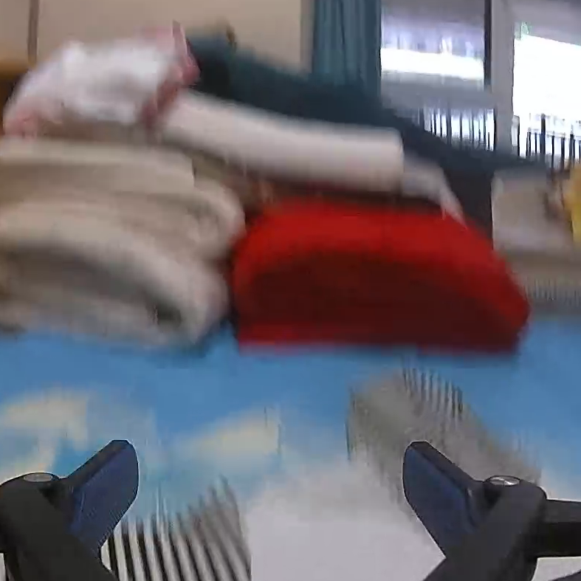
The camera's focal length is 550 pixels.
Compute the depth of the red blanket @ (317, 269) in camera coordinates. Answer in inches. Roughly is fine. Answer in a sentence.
The distance between the lens and the red blanket @ (317, 269) is 39 inches.
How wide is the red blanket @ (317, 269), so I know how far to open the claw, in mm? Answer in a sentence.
To fit around the red blanket @ (317, 269), the fingers should spread 262 millimeters.
